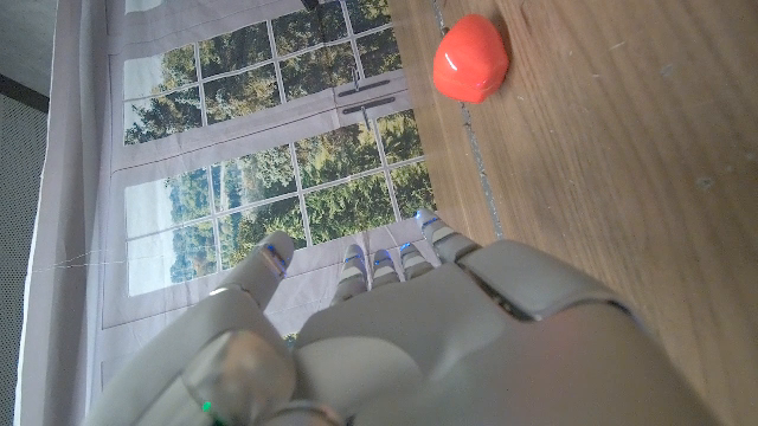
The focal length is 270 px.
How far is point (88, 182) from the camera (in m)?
0.613
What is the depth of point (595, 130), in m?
0.149
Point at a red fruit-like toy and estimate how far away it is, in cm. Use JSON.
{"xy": [470, 58], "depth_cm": 20.7}
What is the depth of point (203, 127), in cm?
63.4
